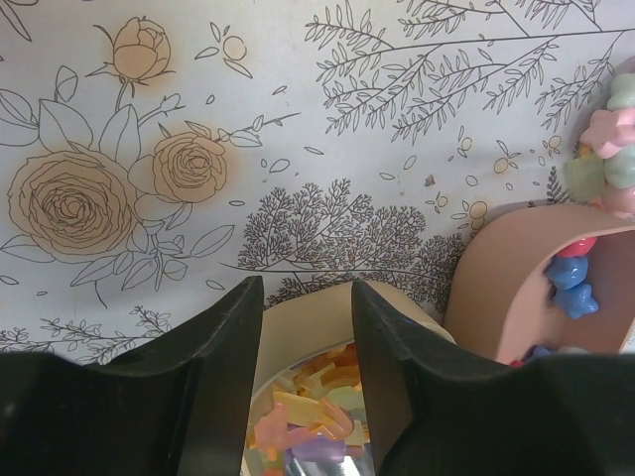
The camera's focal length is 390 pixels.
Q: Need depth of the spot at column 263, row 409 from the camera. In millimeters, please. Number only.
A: 171
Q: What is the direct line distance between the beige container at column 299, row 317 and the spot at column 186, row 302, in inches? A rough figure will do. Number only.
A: 2
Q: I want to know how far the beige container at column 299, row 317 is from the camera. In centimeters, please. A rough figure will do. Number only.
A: 16
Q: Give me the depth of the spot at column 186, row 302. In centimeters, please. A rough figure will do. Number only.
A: 16
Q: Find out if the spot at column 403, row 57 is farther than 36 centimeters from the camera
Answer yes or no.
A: No
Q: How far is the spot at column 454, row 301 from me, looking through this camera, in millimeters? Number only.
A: 203
